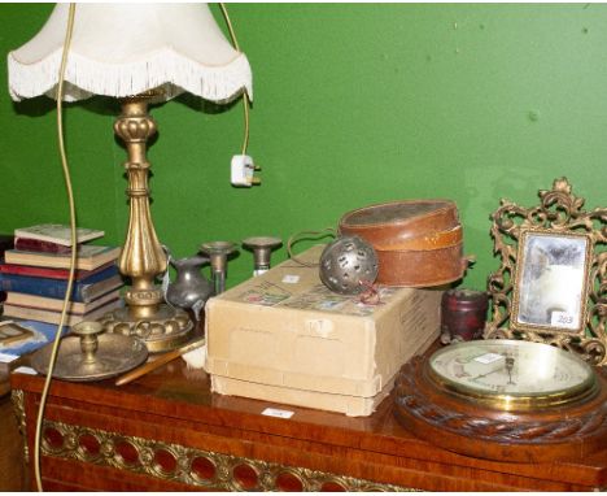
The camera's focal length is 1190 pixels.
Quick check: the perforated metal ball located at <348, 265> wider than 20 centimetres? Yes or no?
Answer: no
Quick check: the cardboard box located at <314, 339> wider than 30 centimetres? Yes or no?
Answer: no
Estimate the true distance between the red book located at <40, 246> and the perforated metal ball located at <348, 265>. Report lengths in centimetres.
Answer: 68.6 centimetres
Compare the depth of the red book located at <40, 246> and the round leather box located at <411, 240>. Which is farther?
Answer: the red book
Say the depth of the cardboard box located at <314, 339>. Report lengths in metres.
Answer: 1.657 metres
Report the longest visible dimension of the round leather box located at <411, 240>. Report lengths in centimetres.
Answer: 19.5 centimetres
